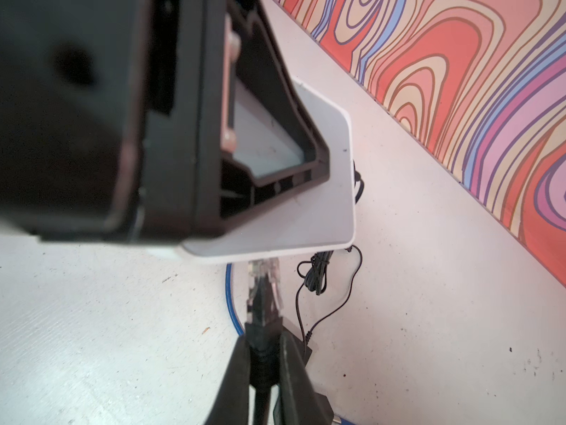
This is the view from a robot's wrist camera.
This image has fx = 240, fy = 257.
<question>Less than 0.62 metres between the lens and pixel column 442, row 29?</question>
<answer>yep</answer>
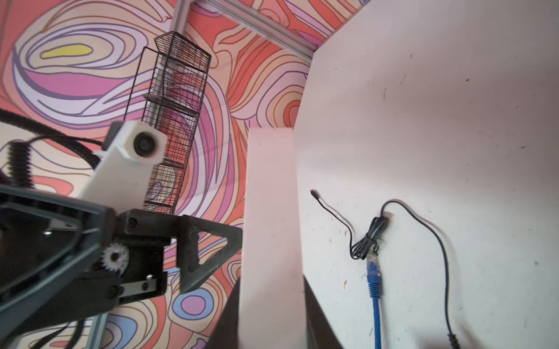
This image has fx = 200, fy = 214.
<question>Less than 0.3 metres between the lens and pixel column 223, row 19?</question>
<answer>nope</answer>
